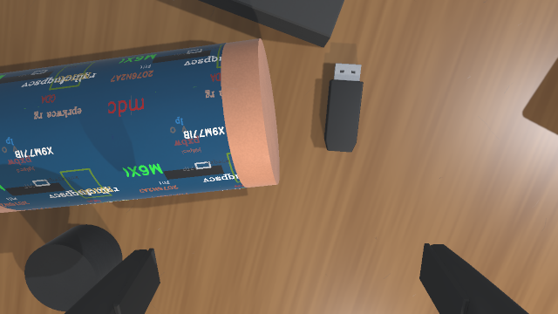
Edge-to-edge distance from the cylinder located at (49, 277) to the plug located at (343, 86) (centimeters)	15.0 cm
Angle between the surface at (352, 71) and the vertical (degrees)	90°
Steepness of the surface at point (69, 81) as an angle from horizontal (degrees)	44°
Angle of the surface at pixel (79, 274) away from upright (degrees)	90°
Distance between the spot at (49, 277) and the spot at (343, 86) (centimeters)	20.3 cm
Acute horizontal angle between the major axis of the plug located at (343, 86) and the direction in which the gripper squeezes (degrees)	85°
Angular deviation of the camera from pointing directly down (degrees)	12°
